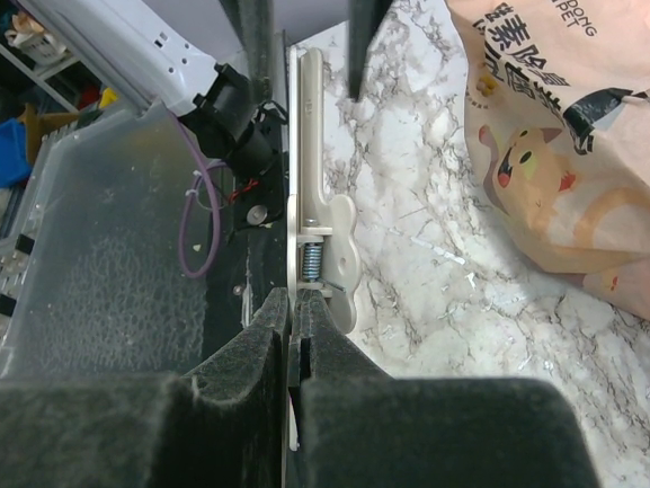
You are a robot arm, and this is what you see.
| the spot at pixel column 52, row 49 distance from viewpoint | 203.0 centimetres |
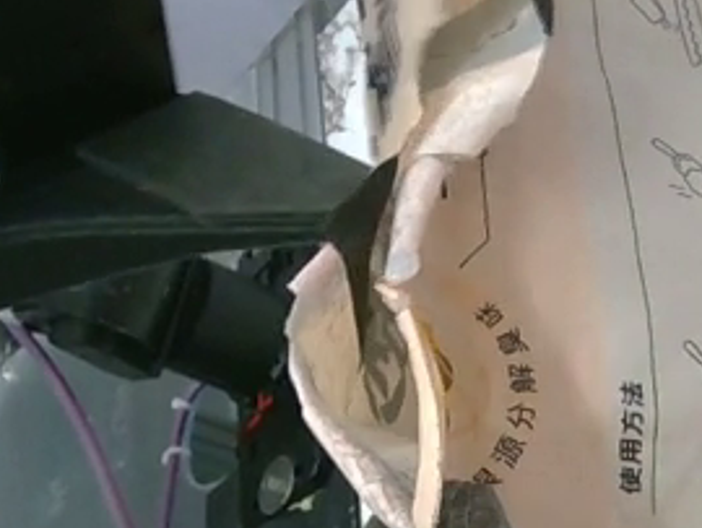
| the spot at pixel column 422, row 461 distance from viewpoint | 13.3 centimetres |
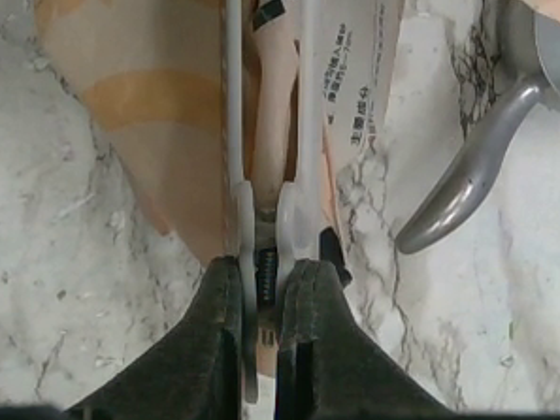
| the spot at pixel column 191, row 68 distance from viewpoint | 17.8 centimetres |
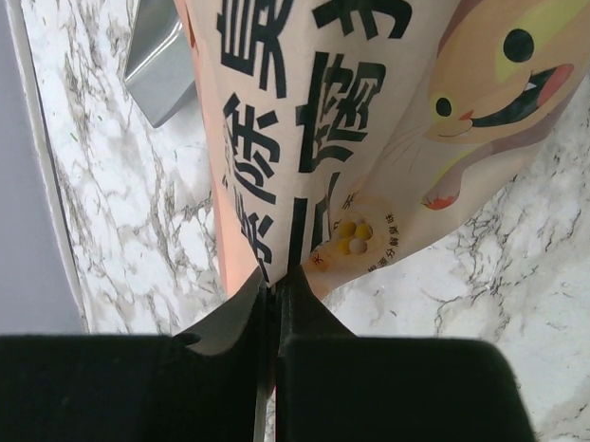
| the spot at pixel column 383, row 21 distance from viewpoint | 7.7 centimetres |
